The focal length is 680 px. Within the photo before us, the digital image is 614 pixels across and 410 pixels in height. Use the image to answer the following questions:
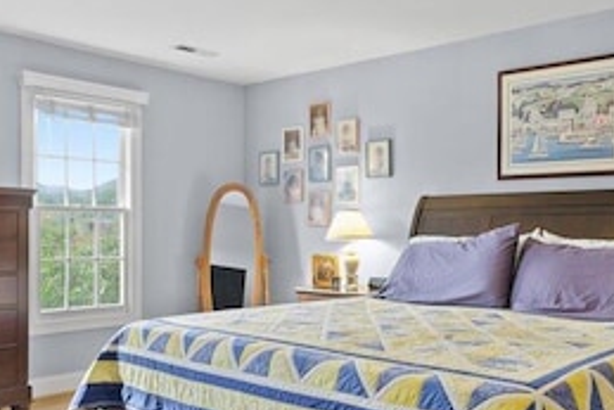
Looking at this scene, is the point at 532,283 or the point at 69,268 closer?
the point at 532,283

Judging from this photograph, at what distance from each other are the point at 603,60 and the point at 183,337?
2819 millimetres

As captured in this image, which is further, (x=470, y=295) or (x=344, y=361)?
(x=470, y=295)

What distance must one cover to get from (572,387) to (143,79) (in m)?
4.55

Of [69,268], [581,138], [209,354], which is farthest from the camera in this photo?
[69,268]

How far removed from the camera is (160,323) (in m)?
2.86

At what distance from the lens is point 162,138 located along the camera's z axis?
5664 mm

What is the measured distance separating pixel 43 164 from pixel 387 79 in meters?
2.49

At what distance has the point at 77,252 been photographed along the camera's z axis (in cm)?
524

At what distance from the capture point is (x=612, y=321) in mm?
2875

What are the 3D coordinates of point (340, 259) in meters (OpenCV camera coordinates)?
(0.28, 0.42, 5.19)

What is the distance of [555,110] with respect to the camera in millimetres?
4040

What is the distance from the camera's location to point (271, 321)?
2859 millimetres

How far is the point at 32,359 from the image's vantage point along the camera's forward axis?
16.1 feet

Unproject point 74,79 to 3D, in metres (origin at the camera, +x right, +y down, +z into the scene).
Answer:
(-1.60, -0.87, 5.16)

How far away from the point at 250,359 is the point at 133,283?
3.32 m

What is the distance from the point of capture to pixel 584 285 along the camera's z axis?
3093 millimetres

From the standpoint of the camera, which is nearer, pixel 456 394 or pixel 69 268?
pixel 456 394

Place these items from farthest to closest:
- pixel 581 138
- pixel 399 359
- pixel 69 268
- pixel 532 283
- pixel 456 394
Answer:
1. pixel 69 268
2. pixel 581 138
3. pixel 532 283
4. pixel 399 359
5. pixel 456 394

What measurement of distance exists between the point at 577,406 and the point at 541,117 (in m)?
2.75

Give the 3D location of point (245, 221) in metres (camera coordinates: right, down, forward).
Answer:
(-0.50, 0.16, 6.11)

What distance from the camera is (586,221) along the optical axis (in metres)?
3.78

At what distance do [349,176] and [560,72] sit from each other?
1.83m
